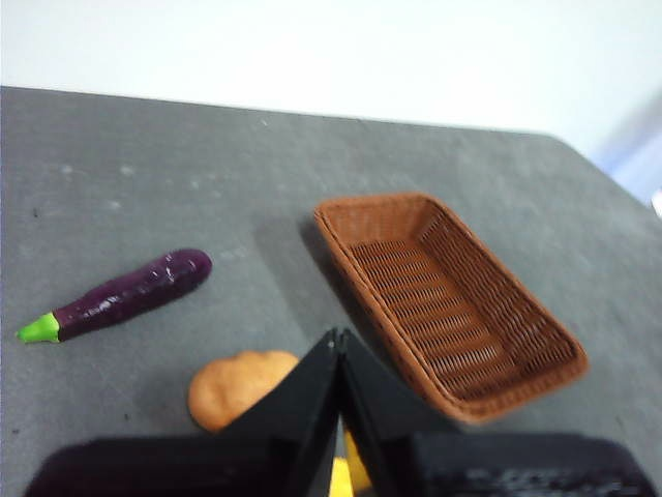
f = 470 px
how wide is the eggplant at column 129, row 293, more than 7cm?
No
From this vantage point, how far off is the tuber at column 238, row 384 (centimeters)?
34.9
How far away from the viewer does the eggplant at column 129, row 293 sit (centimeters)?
41.3
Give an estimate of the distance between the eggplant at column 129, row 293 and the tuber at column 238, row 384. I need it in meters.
0.140
